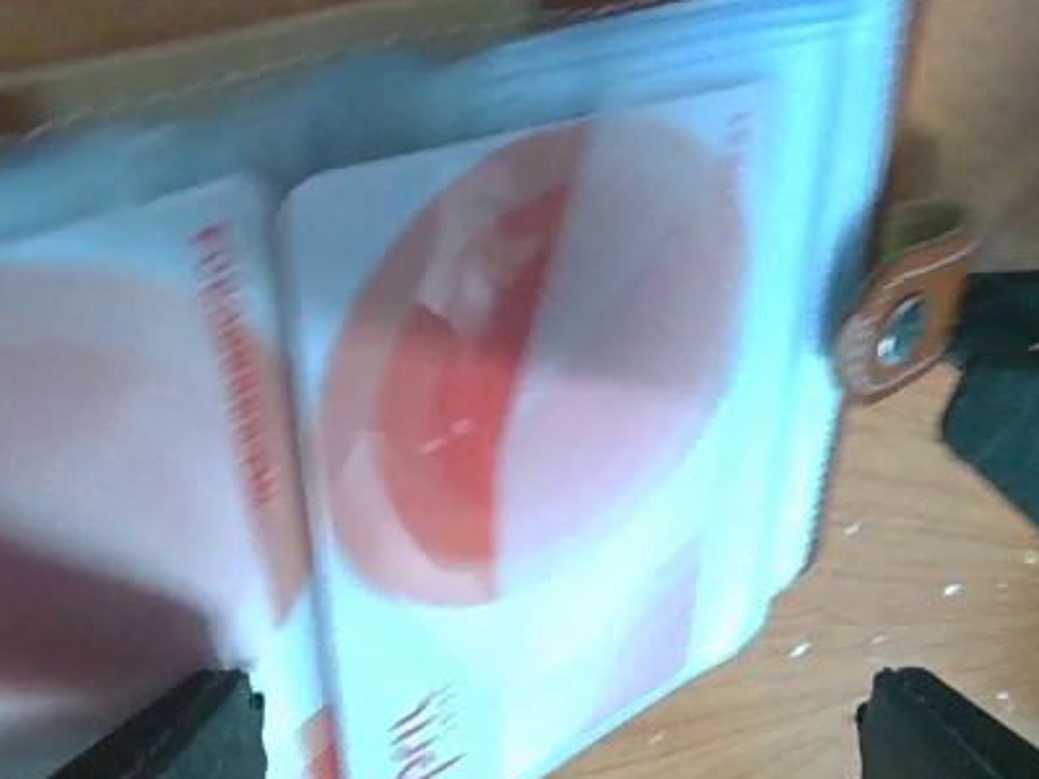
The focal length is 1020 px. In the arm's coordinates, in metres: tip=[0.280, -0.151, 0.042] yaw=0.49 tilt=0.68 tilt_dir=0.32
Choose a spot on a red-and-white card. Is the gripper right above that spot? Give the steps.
Red-and-white card: at (523, 383)
Going straight down, the gripper lands at: (441, 611)
Offset right in the image ≈ 0.011 m
Offset up in the image ≈ 0.025 m
Image right, in the arm's axes = (cos(yaw), sin(yaw)) = (cos(0.49), sin(0.49)) = (0.882, 0.471)
Image up, in the arm's axes = (-sin(yaw), cos(yaw)) = (-0.471, 0.882)
Move = offset right × image right + offset up × image up = 0.011 × (0.882, 0.471) + 0.025 × (-0.471, 0.882) = (-0.002, 0.027) m
Goal = tip + move = (0.280, -0.151) + (-0.002, 0.027) = (0.278, -0.124) m
Length of the move = √((-0.002)² + 0.027²) = 0.027 m
Lined up (within 0.02 m)? 0.027 ≥ 0.02, so no
